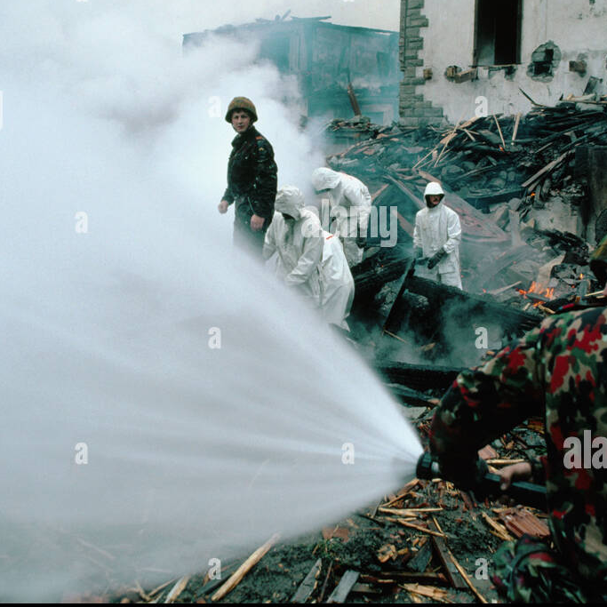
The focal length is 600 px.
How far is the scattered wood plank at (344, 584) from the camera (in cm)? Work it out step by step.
Endpoints: (355, 571), (334, 603)
Physical span ≈ 23.5 cm
Span in pixels = √((355 − 334)² + (603 − 571)²) = 38 px
Distance from the camera = focal length × physical span / span in pixels = 600 × 23.5 / 38 = 371.1 cm
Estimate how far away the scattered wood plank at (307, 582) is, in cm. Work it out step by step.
Endpoints: (320, 559), (293, 603)
Physical span ≈ 32.0 cm
Span in pixels = √((320 − 293)² + (603 − 559)²) = 52 px
Distance from the camera = focal length × physical span / span in pixels = 600 × 32.0 / 52 = 369.2 cm
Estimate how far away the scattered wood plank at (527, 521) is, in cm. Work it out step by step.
Endpoints: (502, 521), (546, 523)
Physical span ≈ 31.6 cm
Span in pixels = √((546 − 502)² + (523 − 521)²) = 44 px
Distance from the camera = focal length × physical span / span in pixels = 600 × 31.6 / 44 = 430.9 cm
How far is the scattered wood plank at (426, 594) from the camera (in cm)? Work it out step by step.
Endpoints: (405, 591), (447, 592)
Physical span ≈ 25.9 cm
Span in pixels = √((447 − 405)² + (592 − 591)²) = 42 px
Distance from the camera = focal length × physical span / span in pixels = 600 × 25.9 / 42 = 370.0 cm
